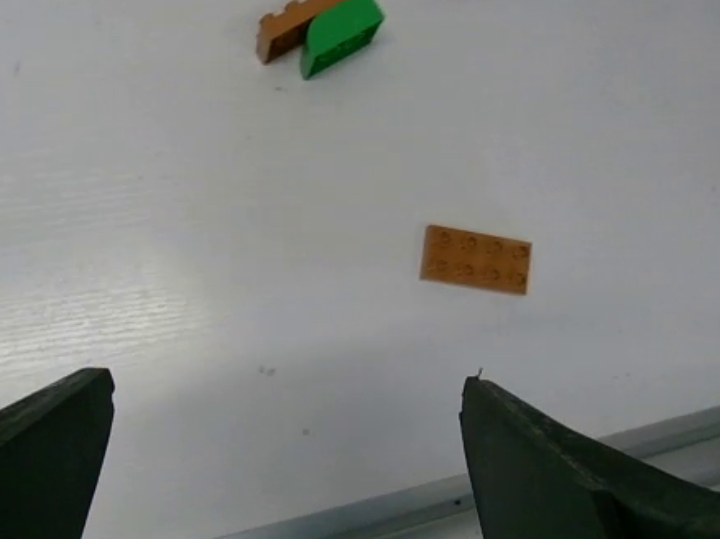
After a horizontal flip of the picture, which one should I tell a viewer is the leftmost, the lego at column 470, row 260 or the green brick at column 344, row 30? the lego
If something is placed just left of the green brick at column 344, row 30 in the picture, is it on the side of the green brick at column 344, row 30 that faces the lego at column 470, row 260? no
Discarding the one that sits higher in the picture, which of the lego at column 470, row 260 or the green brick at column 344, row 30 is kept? the lego
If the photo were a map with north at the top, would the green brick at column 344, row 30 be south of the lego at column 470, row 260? no
